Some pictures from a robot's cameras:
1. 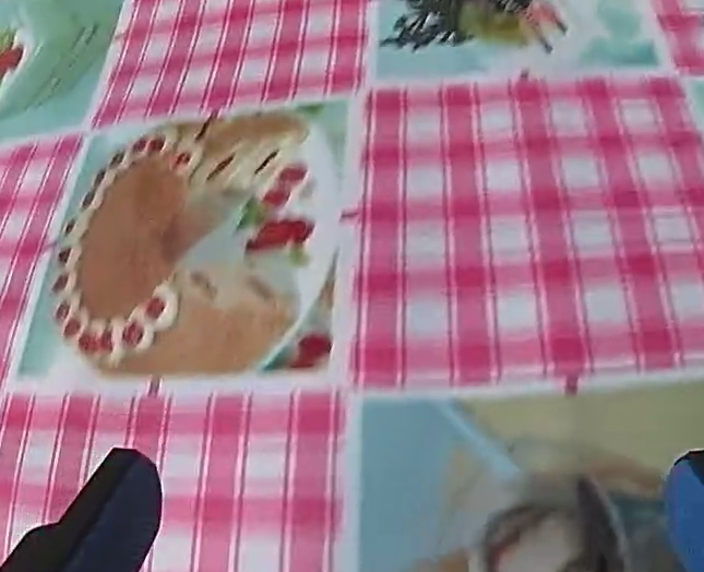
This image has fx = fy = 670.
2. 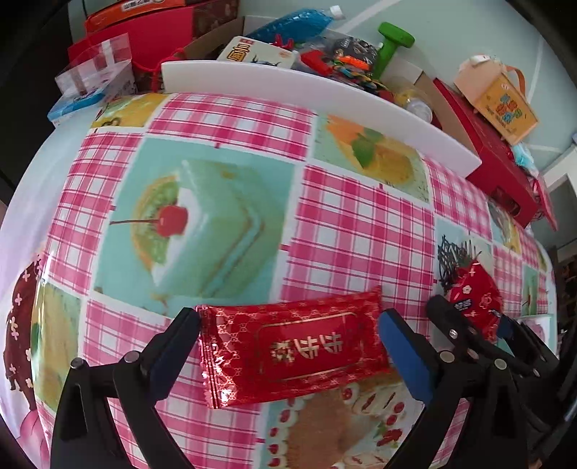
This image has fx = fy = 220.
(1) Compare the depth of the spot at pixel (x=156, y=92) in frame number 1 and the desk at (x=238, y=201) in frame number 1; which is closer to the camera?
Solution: the desk at (x=238, y=201) in frame number 1
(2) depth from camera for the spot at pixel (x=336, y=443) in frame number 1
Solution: 18.3 centimetres
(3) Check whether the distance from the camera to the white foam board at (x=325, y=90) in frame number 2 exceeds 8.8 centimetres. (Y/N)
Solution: Y
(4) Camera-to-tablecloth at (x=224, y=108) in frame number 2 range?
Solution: 14.6 centimetres
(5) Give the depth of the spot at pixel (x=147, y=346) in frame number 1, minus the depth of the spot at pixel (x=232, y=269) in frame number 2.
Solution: 8.6 centimetres
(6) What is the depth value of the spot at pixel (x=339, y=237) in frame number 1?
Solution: 21.9 centimetres
